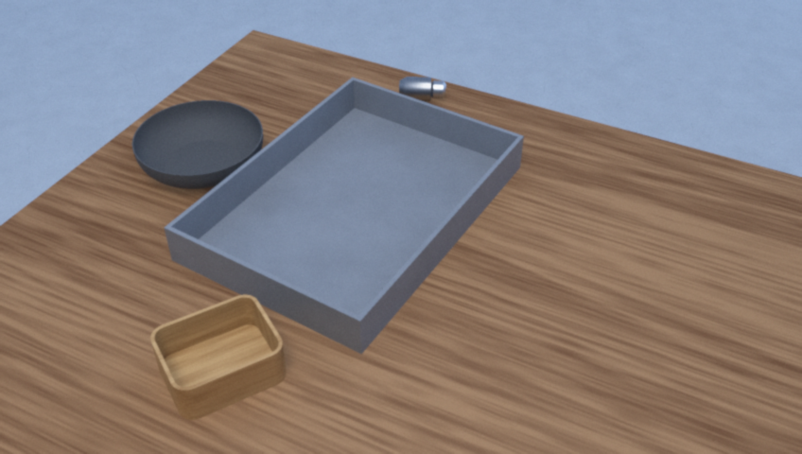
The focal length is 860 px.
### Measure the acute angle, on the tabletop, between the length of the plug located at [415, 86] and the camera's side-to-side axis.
3 degrees

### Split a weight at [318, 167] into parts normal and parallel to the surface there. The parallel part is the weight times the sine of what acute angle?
0 degrees

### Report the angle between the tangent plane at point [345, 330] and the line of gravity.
0 degrees

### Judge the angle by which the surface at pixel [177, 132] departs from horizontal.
40 degrees

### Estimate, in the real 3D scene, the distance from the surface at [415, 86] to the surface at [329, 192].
15.7 cm

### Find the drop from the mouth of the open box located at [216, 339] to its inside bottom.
2.8 cm

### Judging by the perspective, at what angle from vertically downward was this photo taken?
48 degrees

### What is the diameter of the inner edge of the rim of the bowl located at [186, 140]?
10.7 cm

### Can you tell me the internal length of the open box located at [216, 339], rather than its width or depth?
7.0 cm

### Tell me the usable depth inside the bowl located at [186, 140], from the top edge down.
2.9 cm

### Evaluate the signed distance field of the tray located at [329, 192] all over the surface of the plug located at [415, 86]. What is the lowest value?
3.0 cm

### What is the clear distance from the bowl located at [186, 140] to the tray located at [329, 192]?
0.5 cm

